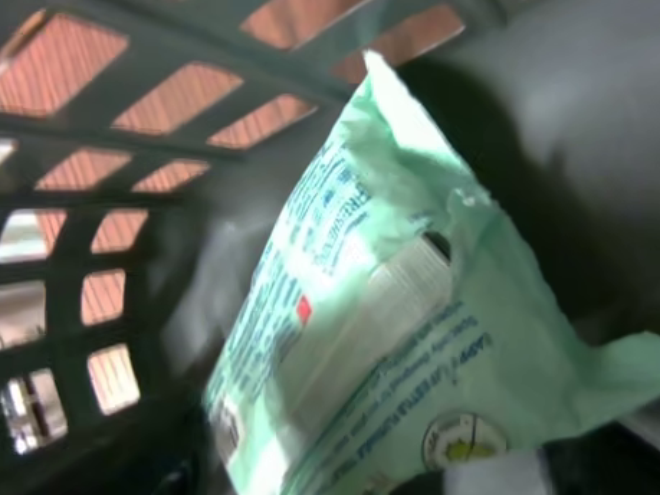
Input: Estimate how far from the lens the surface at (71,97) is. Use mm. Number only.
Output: 79
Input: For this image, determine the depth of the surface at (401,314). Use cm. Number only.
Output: 7
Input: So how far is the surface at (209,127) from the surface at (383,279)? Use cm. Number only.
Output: 5
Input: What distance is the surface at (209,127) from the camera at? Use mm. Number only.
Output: 101
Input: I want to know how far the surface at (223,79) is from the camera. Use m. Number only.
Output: 0.08
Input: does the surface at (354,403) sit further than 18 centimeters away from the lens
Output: no
